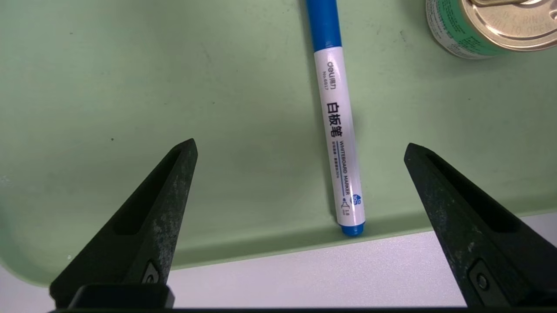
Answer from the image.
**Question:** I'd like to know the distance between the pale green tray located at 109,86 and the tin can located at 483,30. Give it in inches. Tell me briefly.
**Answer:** My estimate is 7.8 inches.

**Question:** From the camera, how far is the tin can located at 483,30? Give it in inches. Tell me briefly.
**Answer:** 4.9 inches from the camera.

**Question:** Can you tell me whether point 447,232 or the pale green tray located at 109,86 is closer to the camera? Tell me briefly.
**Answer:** Going with point 447,232.

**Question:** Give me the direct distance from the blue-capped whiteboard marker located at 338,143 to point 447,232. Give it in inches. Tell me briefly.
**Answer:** Just about 3.0 inches.

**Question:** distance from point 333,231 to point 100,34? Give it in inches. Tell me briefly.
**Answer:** 7.2 inches or so.

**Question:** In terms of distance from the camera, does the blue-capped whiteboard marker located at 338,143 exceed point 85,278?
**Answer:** Yes.

